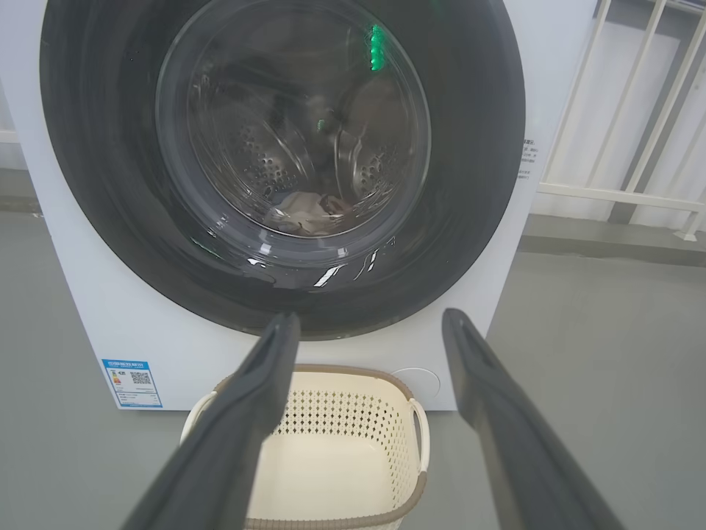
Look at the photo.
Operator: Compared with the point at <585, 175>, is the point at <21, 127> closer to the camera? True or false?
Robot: True.
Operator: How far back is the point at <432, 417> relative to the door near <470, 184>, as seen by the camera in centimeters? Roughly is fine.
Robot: 25 cm.
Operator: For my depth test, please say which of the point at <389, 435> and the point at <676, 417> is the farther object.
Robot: The point at <676, 417>.
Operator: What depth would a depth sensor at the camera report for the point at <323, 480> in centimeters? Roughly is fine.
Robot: 53 cm.
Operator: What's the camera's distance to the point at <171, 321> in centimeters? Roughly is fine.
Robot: 49 cm.
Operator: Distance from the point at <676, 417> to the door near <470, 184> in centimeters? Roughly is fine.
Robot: 70 cm.
